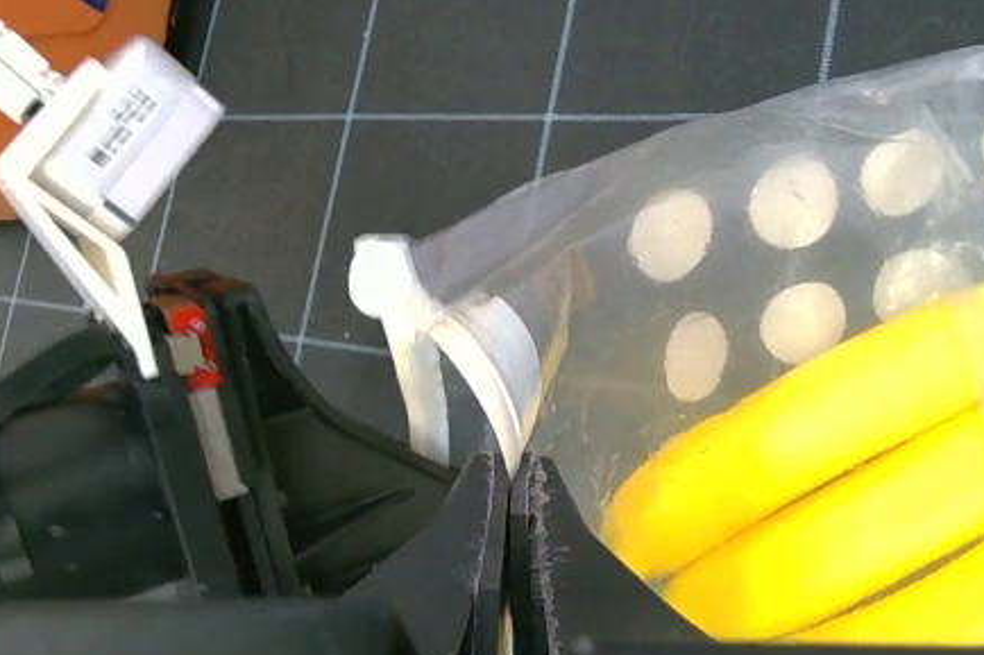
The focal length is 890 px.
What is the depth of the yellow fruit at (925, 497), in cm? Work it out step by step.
Actual size ≈ 3.1 cm
Endpoints: (899, 448), (954, 549)
Apparent size = sqrt((954 - 899)^2 + (549 - 448)^2) = 115 px
Distance from the camera = focal length * actual size / apparent size = 890 * 3.1 / 115 = 24.0 cm
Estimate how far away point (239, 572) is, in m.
0.22
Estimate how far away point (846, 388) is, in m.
0.26
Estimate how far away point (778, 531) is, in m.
0.25
